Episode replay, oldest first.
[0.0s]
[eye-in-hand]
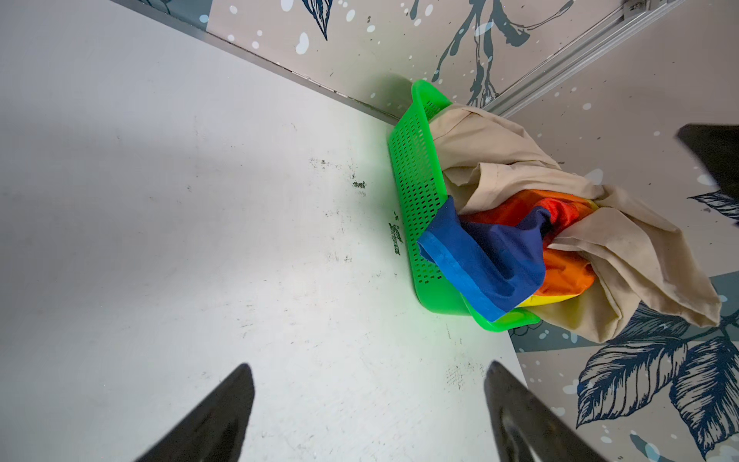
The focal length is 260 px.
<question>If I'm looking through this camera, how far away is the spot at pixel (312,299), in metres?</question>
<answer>About 0.265 m from the camera.</answer>
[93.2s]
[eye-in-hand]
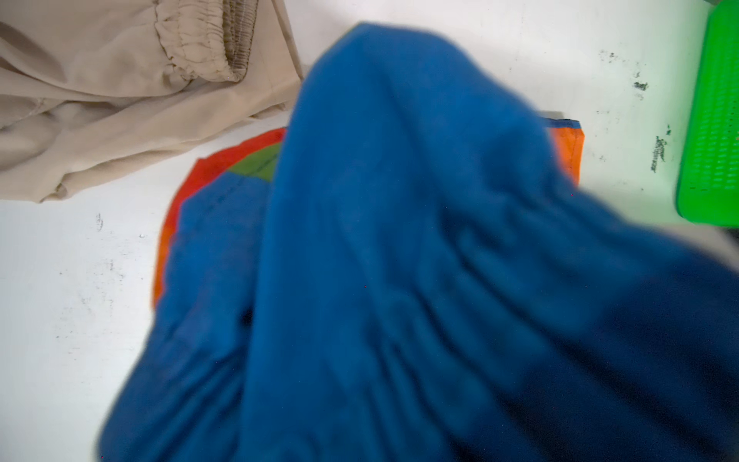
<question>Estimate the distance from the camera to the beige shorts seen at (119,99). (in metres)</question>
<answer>The beige shorts seen at (119,99) sit about 0.182 m away.</answer>
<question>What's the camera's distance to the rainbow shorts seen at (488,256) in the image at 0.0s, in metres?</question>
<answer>I'd estimate 0.259 m.</answer>
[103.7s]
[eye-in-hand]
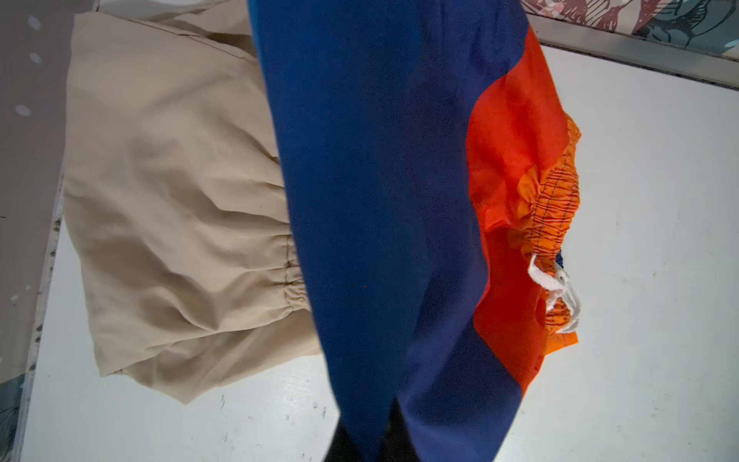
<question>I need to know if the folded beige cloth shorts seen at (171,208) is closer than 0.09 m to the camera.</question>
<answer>No.</answer>
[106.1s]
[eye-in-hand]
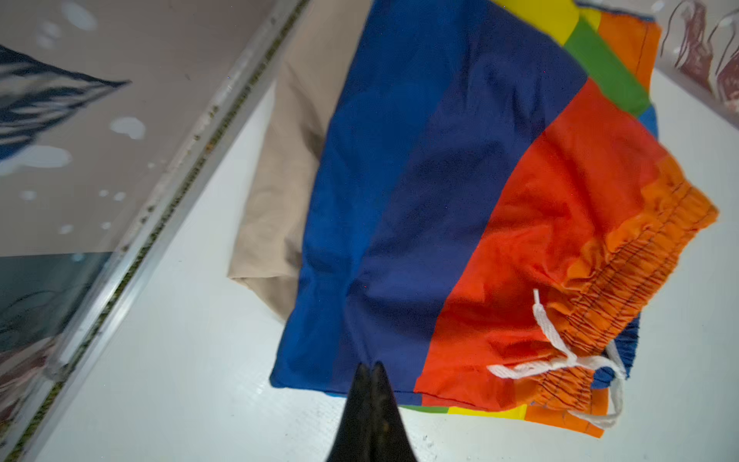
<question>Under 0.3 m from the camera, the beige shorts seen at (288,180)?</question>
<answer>Yes.</answer>
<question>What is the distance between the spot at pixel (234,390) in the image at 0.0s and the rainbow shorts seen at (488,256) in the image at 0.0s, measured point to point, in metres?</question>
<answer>Around 0.241 m.</answer>
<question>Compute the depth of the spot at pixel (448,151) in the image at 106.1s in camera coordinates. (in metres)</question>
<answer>Close to 0.175 m.</answer>
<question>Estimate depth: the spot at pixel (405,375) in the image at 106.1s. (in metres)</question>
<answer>I'd estimate 0.179 m.</answer>
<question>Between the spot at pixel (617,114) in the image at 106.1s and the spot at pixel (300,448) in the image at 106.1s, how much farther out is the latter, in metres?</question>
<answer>About 0.071 m.</answer>
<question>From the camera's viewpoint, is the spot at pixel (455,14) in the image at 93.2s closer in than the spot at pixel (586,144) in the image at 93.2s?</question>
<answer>Yes.</answer>
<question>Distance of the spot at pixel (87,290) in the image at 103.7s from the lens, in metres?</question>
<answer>It's roughly 0.200 m from the lens.</answer>
